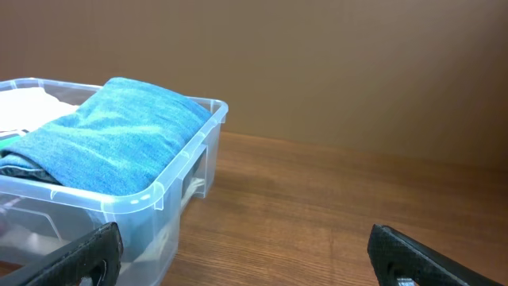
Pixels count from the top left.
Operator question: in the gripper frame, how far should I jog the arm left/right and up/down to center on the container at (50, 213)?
The alignment correction needed for the container at (50, 213) in the gripper's frame is 17.4 cm left and 7.5 cm down.
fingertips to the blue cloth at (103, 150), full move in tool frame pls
Go 16.2 cm left, 5.2 cm down and 17.6 cm forward.
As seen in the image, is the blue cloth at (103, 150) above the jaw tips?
Yes.
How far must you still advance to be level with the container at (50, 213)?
10.1 cm more.
